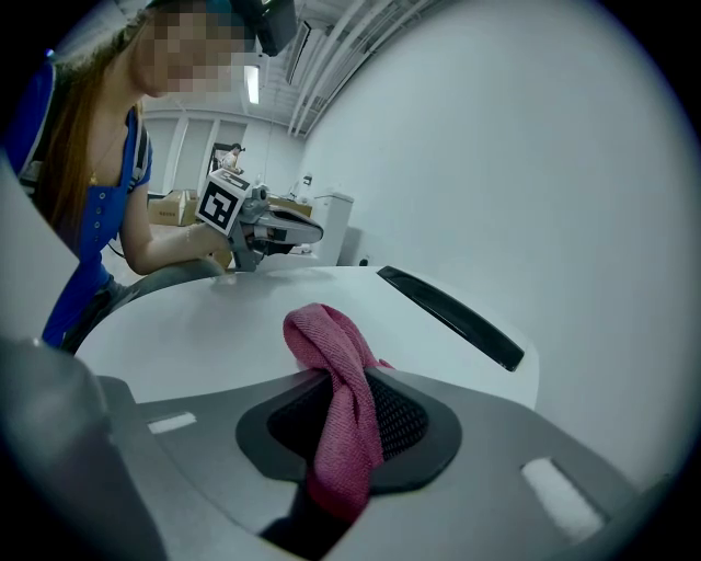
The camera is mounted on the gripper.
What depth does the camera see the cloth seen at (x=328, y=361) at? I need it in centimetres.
9.6
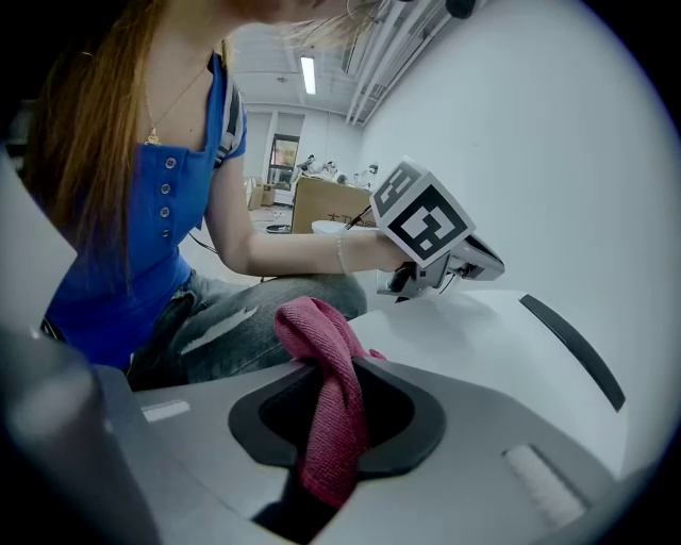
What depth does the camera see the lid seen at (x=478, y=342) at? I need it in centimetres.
14.5
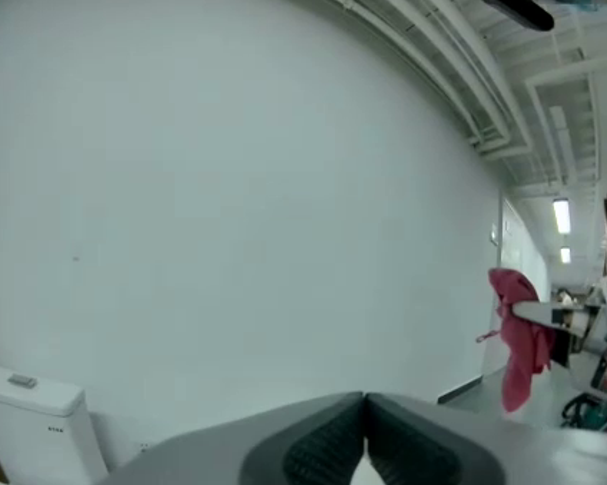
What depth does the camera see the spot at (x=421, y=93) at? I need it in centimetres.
132.5
